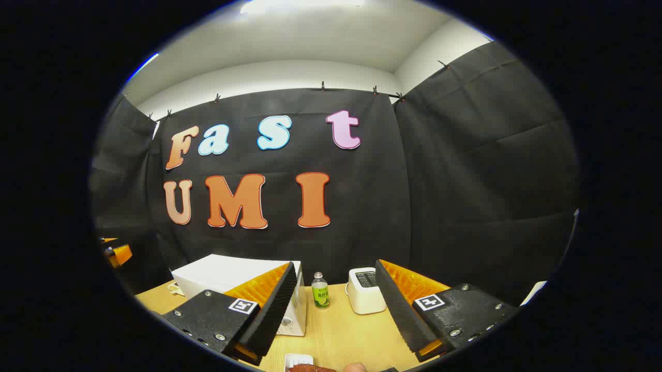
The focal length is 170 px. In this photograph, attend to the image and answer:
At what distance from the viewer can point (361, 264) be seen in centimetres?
87.6

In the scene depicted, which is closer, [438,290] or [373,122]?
[438,290]

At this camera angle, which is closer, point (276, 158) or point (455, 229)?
point (455, 229)

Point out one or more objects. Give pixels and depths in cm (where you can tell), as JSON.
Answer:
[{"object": "microwave oven", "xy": [222, 274], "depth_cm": 39.3}, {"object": "green-labelled bottle", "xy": [320, 291], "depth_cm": 51.3}, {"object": "toaster", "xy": [365, 291], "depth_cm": 45.3}, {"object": "small white dish", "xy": [298, 359]}]

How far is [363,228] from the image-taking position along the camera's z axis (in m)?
0.901

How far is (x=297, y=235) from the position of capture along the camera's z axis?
82.9cm

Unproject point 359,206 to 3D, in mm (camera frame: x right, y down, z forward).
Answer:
(150, 108, 910)

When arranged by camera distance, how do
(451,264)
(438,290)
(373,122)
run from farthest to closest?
(373,122), (451,264), (438,290)

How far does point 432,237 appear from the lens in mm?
775

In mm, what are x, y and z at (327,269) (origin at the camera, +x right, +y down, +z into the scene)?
(-27, 510, 837)

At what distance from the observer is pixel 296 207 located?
0.844 metres

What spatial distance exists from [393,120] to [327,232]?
964 millimetres

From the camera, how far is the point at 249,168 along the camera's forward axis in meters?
0.805

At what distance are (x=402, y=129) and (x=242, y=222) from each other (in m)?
1.248

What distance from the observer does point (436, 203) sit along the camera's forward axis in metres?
0.780

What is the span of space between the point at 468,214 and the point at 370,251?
23.43 inches

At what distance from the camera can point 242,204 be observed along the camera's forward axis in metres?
0.780

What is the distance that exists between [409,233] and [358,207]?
41.3 cm
